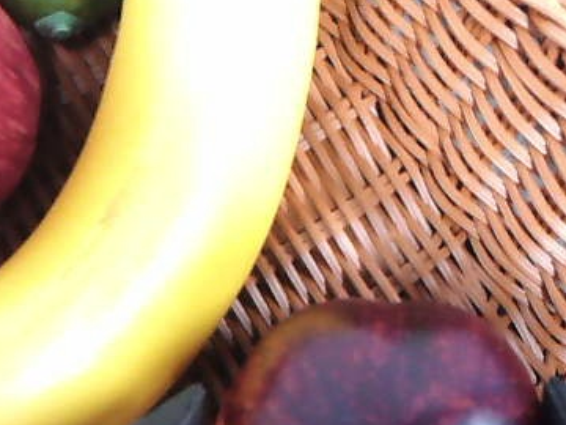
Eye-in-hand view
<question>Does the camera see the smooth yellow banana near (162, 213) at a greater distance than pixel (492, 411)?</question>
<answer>Yes.</answer>
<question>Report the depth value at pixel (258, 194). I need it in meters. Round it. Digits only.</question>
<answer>0.14</answer>
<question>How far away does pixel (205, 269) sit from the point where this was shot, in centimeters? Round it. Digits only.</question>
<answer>14</answer>
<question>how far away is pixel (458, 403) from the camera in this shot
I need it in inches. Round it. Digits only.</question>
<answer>4</answer>
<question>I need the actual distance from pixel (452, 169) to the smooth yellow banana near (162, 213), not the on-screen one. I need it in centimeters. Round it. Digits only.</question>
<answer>8</answer>
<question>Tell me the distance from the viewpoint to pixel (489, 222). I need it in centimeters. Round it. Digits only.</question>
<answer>17</answer>
